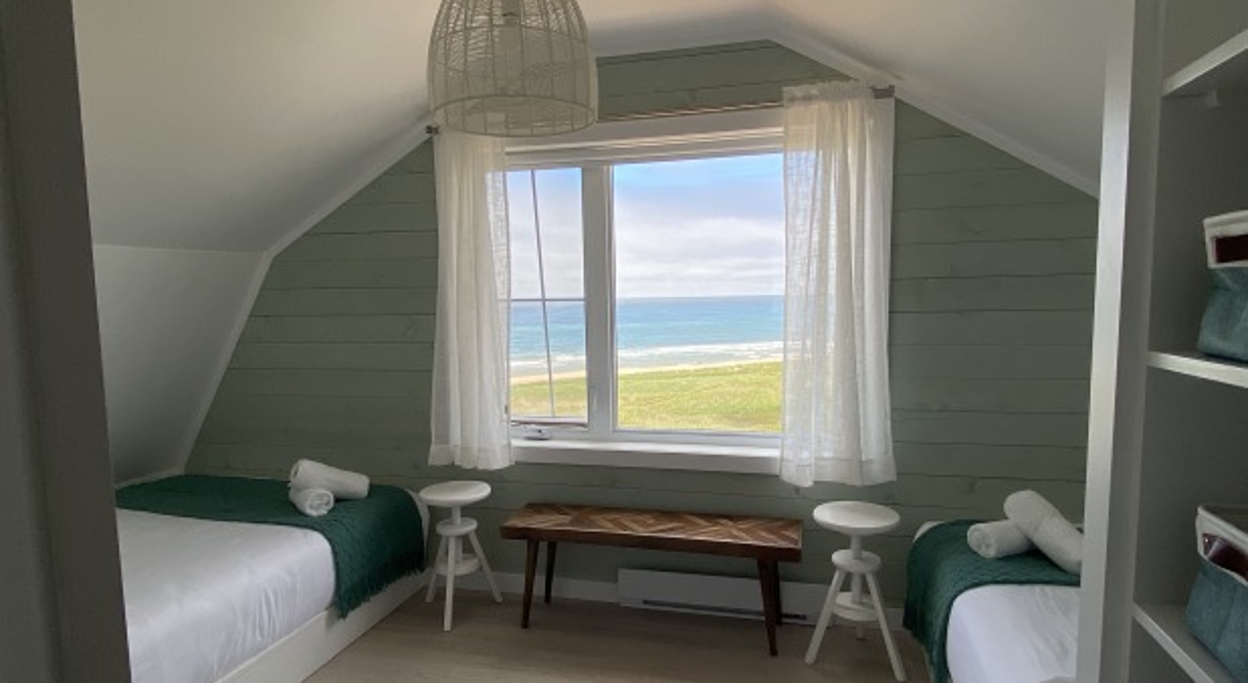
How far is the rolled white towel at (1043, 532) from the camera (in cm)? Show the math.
Edge pixels: (1008, 496), (1081, 566)
Physical size ≈ 31.1 cm
Size in pixels = sqrt((1081 - 1008)^2 + (566 - 496)^2) = 101 px
Focal length ≈ 680 px
Distance = focal length * physical size / size in pixels = 680 * 31.1 / 101 = 209.4 cm
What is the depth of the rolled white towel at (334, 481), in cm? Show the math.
Edge pixels: (290, 471), (369, 489)
Physical size ≈ 33.9 cm
Size in pixels = sqrt((369 - 290)^2 + (489 - 471)^2) = 81 px
Distance = focal length * physical size / size in pixels = 680 * 33.9 / 81 = 284.6 cm
